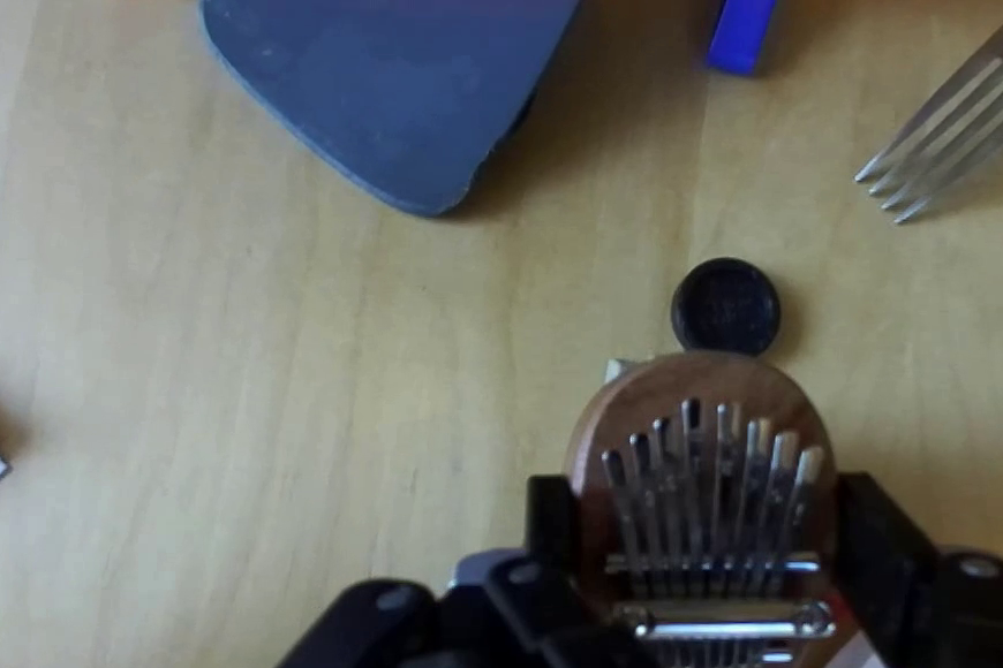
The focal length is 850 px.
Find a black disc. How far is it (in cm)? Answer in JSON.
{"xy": [723, 305], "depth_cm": 24.7}
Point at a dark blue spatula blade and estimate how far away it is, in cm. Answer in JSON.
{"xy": [401, 93], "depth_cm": 23.6}
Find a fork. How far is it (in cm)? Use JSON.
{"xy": [983, 108], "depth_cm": 25.6}
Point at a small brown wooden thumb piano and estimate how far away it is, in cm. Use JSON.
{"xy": [716, 483], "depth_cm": 15.6}
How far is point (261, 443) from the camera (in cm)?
23.0
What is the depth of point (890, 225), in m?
0.27
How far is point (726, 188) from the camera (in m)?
0.26
